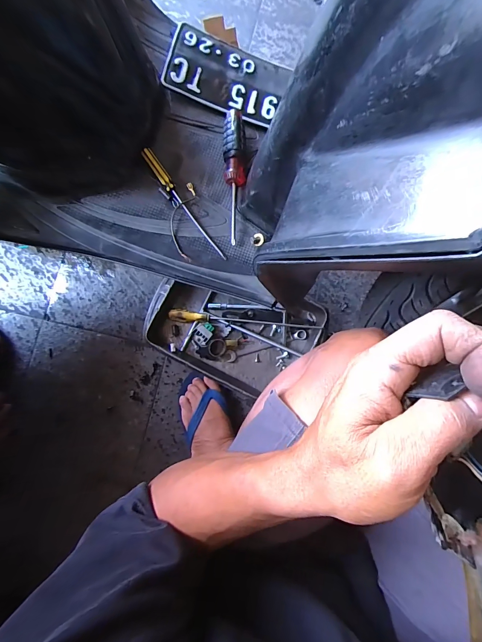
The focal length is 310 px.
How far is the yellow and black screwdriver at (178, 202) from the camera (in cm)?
44.8
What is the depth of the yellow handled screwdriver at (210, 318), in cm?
68.9
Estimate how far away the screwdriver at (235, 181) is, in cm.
45.4
